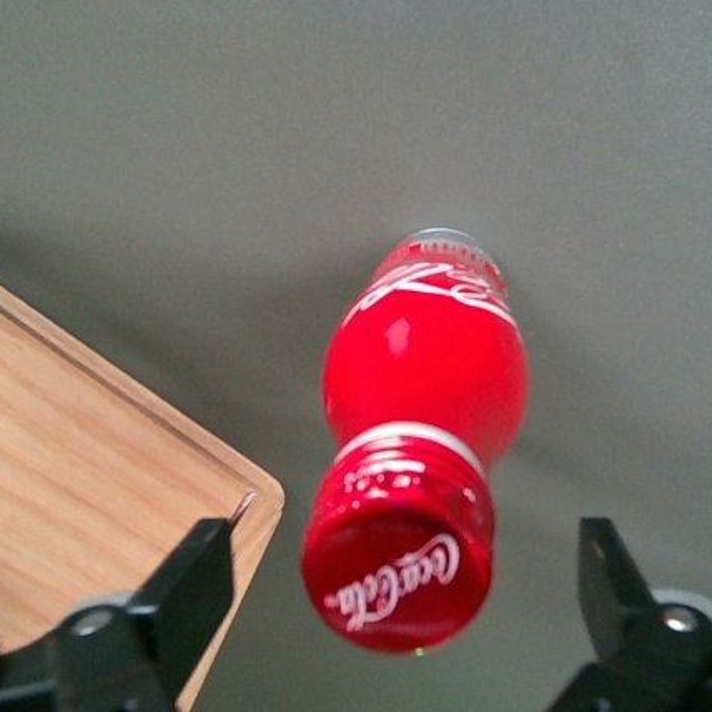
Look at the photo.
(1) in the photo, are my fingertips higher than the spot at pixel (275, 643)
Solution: Yes
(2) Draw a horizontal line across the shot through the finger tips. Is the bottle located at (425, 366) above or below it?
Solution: Above
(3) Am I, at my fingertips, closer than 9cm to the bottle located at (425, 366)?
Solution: Yes
